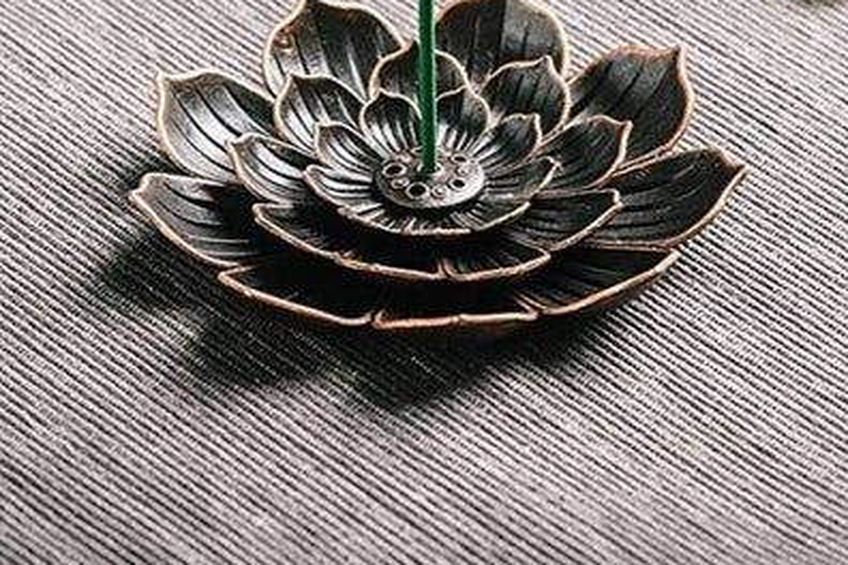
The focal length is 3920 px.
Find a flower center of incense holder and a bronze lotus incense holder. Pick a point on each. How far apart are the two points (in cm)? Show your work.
Flower center of incense holder: pixel (433, 185), depth ≈ 64.9 cm
Bronze lotus incense holder: pixel (485, 195), depth ≈ 65.1 cm
Gap in the image plane ≈ 0.9 cm
Depth gap = 65.1 − 64.9 = 0.2 cm
Straight-line distance = √(gap in the image plane² + depth gap²) = √(0.9² + 0.2²) = 0.9 cm
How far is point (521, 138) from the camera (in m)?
0.660
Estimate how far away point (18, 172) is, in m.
0.674
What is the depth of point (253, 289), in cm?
63.2
